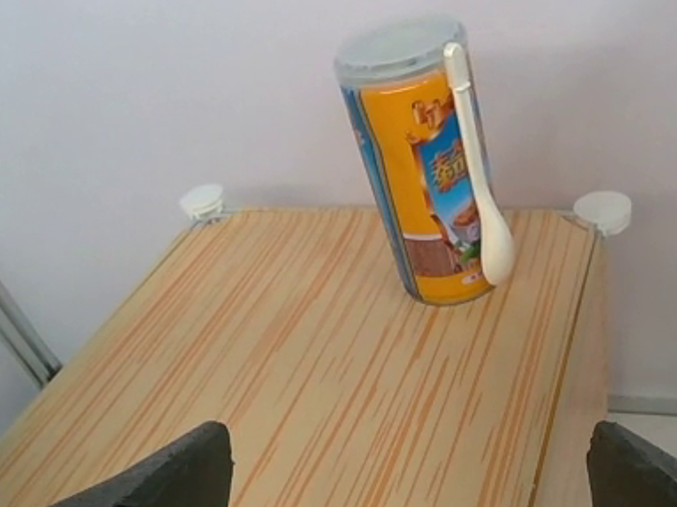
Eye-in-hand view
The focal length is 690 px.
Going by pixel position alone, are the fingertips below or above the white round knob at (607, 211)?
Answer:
below
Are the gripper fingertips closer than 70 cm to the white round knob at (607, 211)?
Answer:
yes
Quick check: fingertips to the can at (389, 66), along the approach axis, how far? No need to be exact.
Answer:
22 cm
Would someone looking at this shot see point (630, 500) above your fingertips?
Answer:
no
